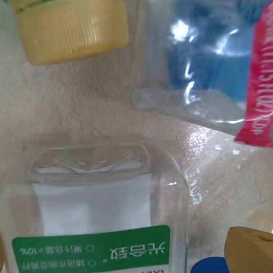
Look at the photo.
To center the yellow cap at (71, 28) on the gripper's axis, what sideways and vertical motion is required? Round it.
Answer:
0.01 meters left; 0.07 meters up
